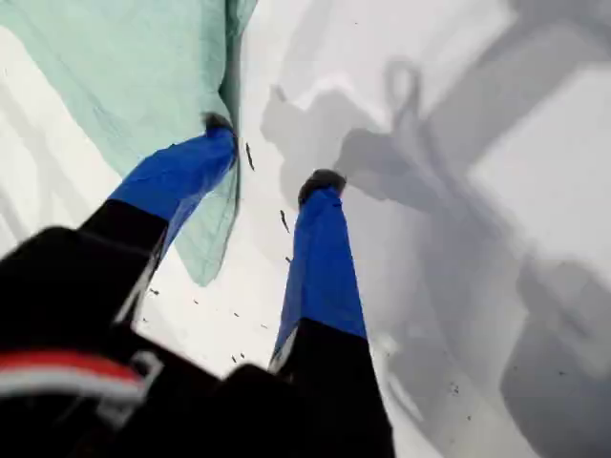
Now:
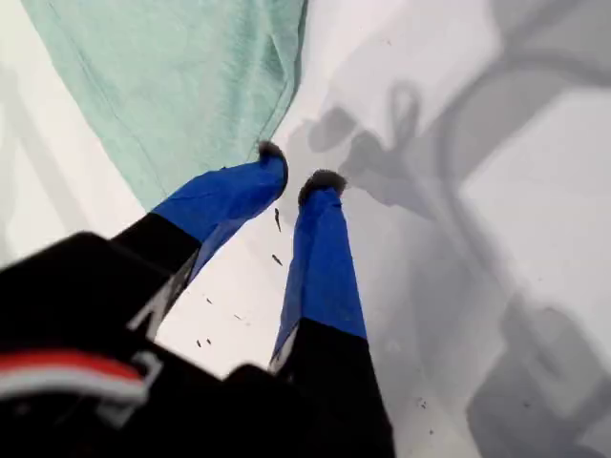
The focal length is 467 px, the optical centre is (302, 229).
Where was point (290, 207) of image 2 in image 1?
[294, 205]
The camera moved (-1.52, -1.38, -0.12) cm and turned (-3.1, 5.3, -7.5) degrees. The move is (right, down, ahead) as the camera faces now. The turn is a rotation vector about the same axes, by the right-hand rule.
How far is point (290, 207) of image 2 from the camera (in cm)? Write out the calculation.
Same point in image 1: (294, 205)
Lens distortion: small
Without the rotation = (294, 205) rotated by (3.1, -5.3, 7.5) degrees = (255, 176)
Disparity in x = 255 − 290 = -35 px
Pixels from centre = 255 − 302 = -47 px
Depth = (focal length × move right − pixels from centre × move ahead) / disparity = (467 × (-1.52) − (-47) × (-0.12)) / (-35) = (-709.84 − 5.64) / (-35) = -715.48 / (-35) = 20.4 cm
